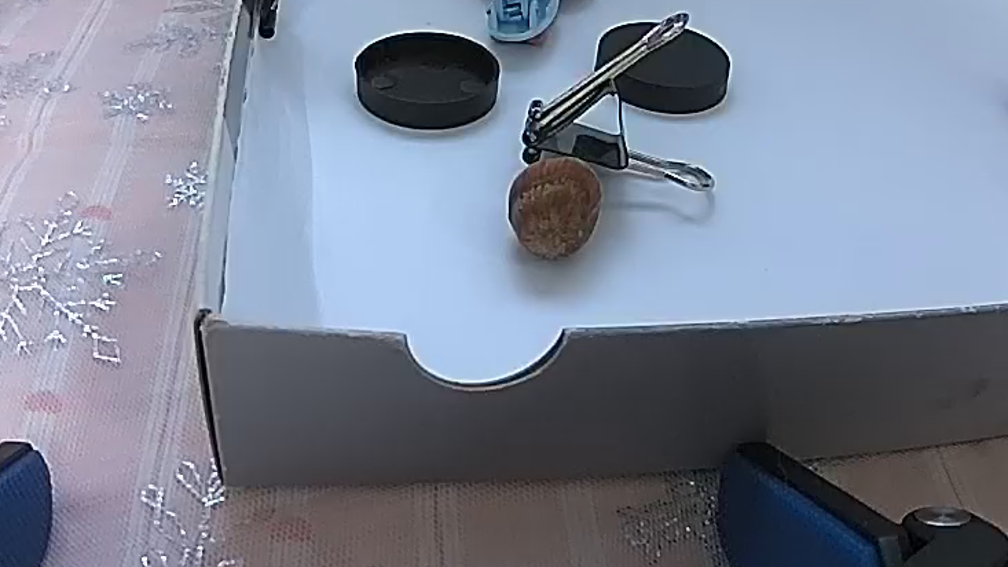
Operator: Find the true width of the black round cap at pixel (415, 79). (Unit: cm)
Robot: 3.3 centimetres
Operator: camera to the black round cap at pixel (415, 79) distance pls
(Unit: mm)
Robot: 237 millimetres
